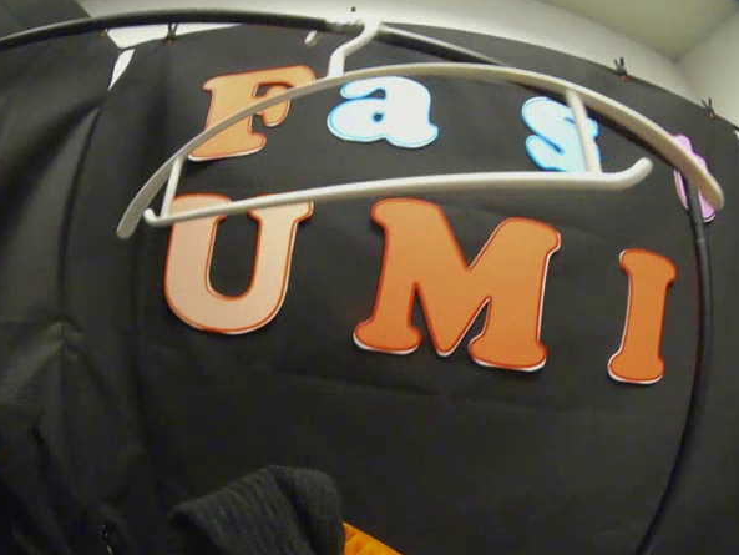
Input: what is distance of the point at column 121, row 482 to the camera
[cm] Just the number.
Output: 68.3
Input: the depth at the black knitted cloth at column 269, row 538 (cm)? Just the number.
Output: 8.4
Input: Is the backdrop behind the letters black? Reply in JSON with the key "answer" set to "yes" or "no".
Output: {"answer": "yes"}
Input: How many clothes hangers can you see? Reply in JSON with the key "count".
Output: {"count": 1}
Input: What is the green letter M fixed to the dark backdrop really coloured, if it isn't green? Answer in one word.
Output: Orange
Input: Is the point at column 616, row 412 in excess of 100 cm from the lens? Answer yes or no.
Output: no
